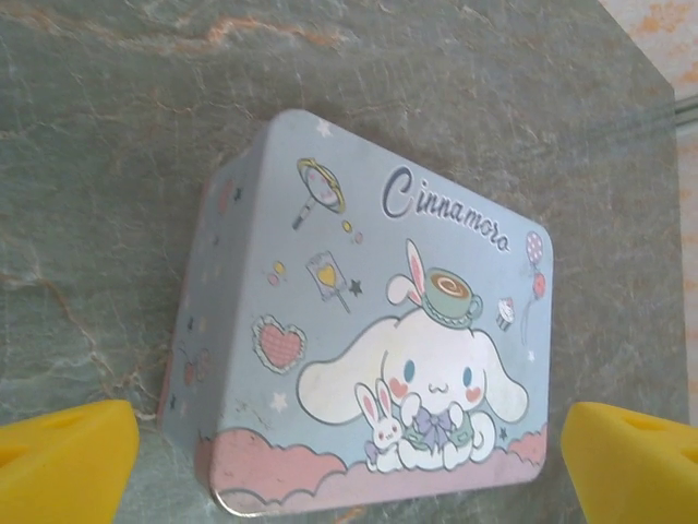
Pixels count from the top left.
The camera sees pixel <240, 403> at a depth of 4.8 in.
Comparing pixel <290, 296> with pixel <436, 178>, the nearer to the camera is pixel <290, 296>.
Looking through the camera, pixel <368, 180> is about 6.2 in away.
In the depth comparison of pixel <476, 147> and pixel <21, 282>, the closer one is pixel <21, 282>.
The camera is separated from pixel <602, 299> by 16.9 in.
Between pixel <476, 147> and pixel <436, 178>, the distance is 6.5 in.
